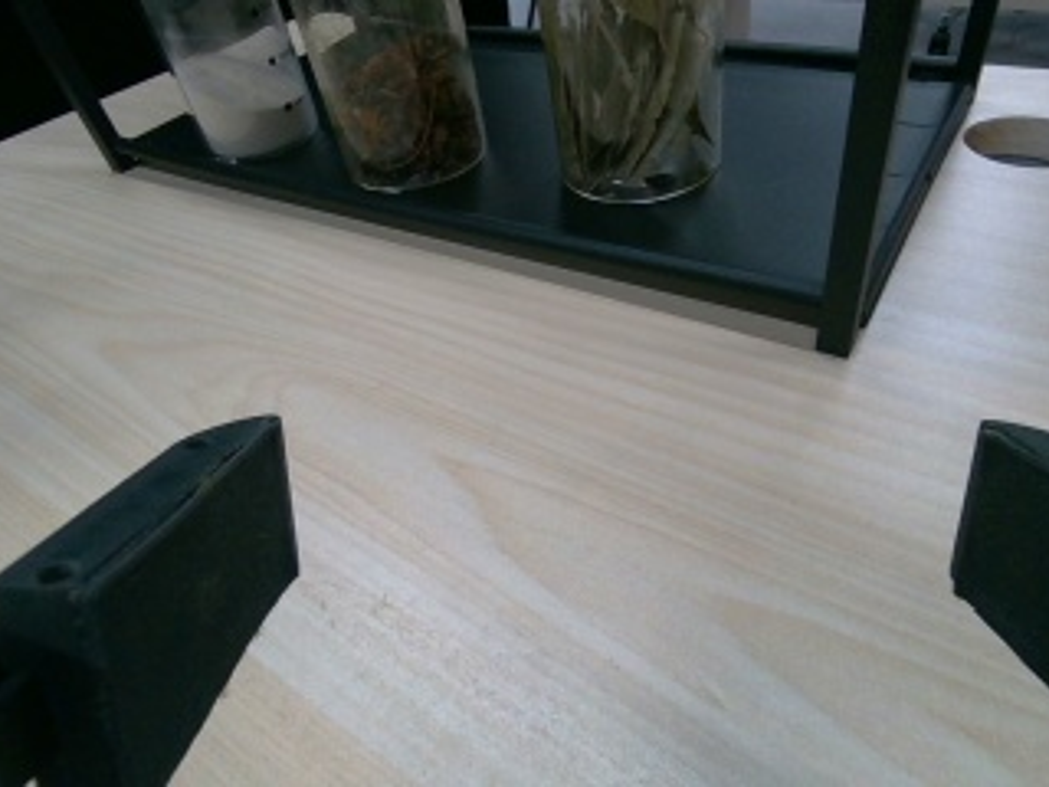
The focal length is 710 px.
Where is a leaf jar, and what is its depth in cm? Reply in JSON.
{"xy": [388, 44], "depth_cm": 27.3}
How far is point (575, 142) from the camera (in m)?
0.27
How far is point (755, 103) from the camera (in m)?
0.33
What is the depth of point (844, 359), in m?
0.21
